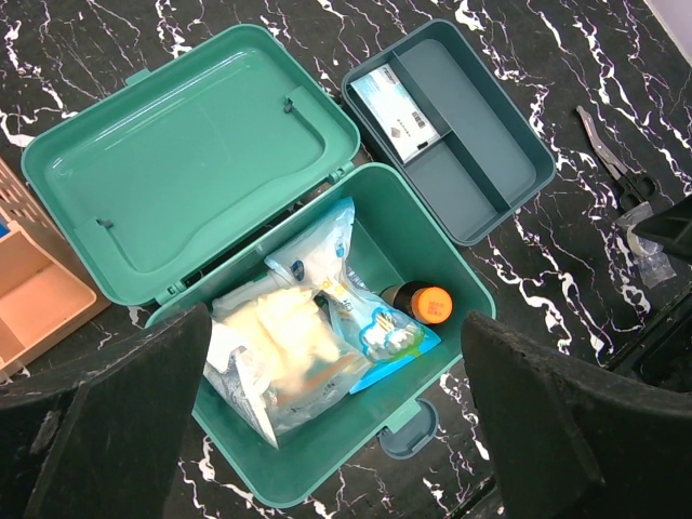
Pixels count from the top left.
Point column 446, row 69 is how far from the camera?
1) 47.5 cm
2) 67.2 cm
1)
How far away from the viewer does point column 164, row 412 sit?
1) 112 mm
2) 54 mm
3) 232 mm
1)
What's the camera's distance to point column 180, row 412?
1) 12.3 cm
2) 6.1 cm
1)
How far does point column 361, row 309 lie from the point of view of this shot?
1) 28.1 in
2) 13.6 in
2)
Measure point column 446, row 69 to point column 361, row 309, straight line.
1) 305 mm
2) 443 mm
1)
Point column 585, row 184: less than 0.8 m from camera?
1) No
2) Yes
2)
